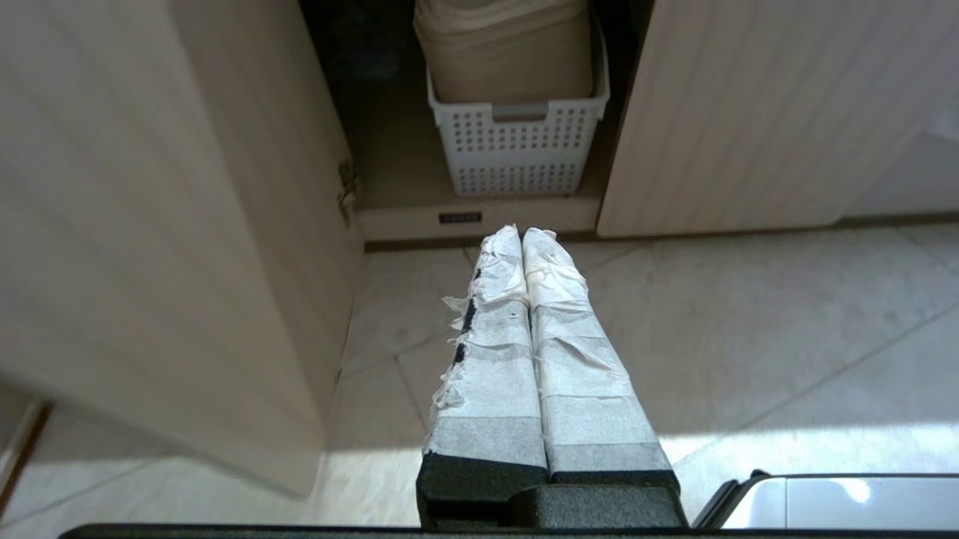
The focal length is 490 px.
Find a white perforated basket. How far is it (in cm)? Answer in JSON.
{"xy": [514, 144], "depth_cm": 73.7}
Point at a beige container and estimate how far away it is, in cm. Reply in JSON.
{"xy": [504, 46], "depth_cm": 63.0}
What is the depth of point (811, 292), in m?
0.799
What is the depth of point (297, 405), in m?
0.583
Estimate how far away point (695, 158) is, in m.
0.677
